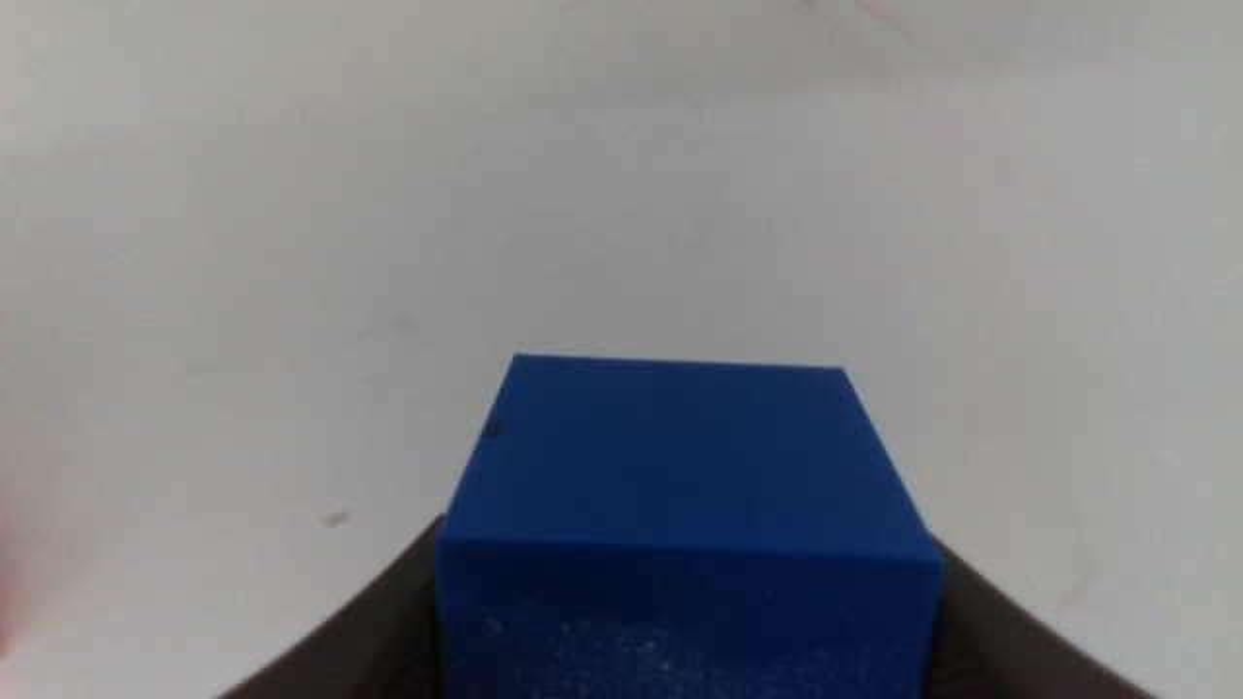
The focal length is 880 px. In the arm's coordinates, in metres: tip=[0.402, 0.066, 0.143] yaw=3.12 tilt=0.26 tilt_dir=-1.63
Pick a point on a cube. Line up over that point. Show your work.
Cube: pixel (684, 523)
Going straight down, the gripper lands at: (662, 590)
Error right in the picture ≈ 0.002 m
Error up in the picture ≈ 0.015 m
Picture right, in the arm's axes = (cos(yaw), sin(yaw)) = (cos(3.12), sin(3.12)) = (-1.000, 0.022)
Picture up, in the arm's axes = (-sin(yaw), cos(yaw)) = (-0.022, -1.000)
Move = error right * picture right + error up * picture up = 0.002 * (-1.000, 0.022) + 0.015 * (-0.022, -1.000) = (-0.002, -0.015) m
Target = tip + move = (0.402, 0.066) + (-0.002, -0.015) = (0.400, 0.051) m
Distance to move = sqrt((-0.002)^2 + (-0.015)^2) = 0.015 m
Lined up already (within 0.02 m)? 0.015 < 0.02, so yes
